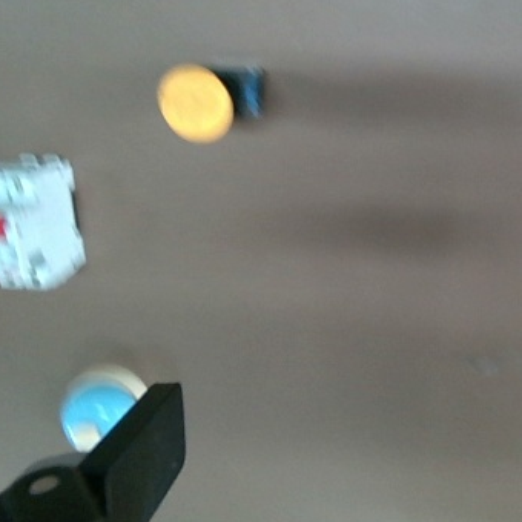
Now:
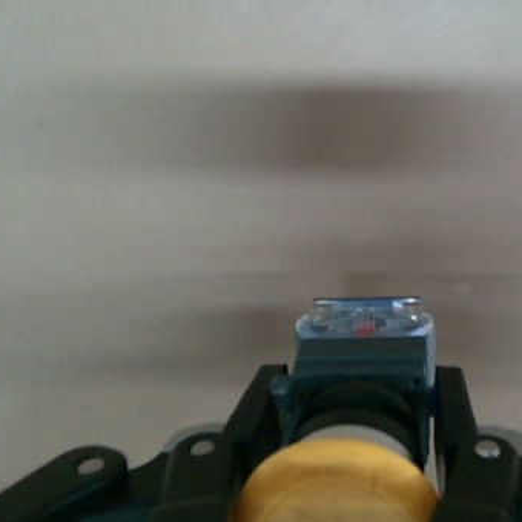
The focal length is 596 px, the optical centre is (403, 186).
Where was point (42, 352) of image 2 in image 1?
[71, 71]
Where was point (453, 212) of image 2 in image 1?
[288, 3]
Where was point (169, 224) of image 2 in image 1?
[138, 2]
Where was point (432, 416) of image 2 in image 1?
on the gripper
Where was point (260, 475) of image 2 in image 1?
on the gripper
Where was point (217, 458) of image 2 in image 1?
on the gripper
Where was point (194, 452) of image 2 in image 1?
on the gripper
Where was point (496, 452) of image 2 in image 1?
on the gripper
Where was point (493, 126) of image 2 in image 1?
out of view
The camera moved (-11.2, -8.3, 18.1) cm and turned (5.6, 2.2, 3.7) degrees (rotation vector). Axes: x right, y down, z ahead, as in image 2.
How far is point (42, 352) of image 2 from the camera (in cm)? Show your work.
Match in image 1: (71, 71)
Lens distortion: small
Corrected for the turn = (71, 71) rotated by (-5.6, -2.2, -3.7) degrees = (40, 151)
Parallax in y = 151 − 352 = -201 px
Pixels from centre = 151 − 186 = -35 px
Depth = (focal length × move down − pixels from centre × move ahead) ÷ parallax = (596 × (-8.3) − (-35) × 18.1) ÷ (-201) = (-4946.8 − (-633.5)) ÷ (-201) = -4313.3 ÷ (-201) = 21.5 cm
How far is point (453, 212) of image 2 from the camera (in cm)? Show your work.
Match in image 1: (288, 3)
Lens distortion: small
Corrected for the turn = (288, 3) rotated by (-5.6, -2.2, -3.7) degrees = (258, 72)
Parallax in x = 258 − 453 = -195 px
Pixels from centre = 258 − 403 = -145 px
Depth = (focal length × move right − pixels from centre × move ahead) ÷ parallax = (596 × (-11.2) − (-145) × 18.1) ÷ (-195) = (-6675.2 − (-2624.5)) ÷ (-195) = -4050.7 ÷ (-195) = 20.8 cm
